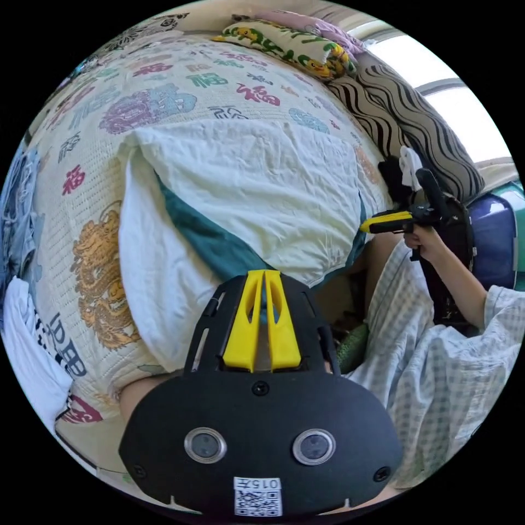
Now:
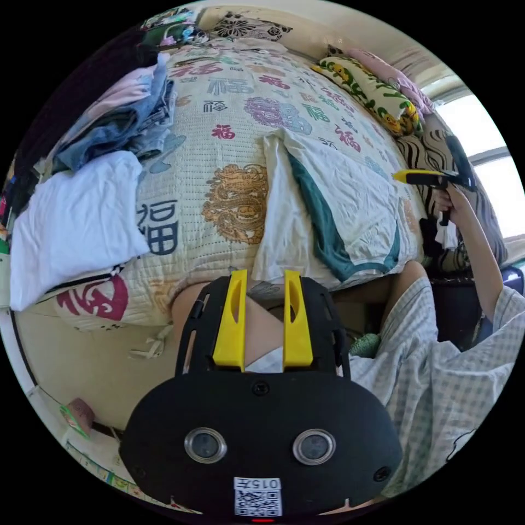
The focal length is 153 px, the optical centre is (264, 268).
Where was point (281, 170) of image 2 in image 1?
[142, 195]
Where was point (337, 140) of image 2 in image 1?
[241, 100]
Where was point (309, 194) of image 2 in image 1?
[189, 215]
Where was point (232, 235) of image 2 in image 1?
[112, 342]
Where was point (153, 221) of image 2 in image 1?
[59, 344]
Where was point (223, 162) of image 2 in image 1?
[77, 227]
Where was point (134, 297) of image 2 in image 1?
[96, 406]
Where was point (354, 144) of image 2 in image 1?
[269, 98]
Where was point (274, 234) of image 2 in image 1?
[155, 317]
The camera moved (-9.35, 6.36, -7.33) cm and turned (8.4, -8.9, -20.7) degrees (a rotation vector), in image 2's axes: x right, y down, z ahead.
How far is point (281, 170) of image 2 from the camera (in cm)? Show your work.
Match in image 1: (142, 195)
Lens distortion: too large to triangulate
Estimated depth ≈ 20.5 cm
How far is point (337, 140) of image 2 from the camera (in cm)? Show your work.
Match in image 1: (241, 100)
Lens distortion: too large to triangulate
Estimated depth ≈ 27.6 cm
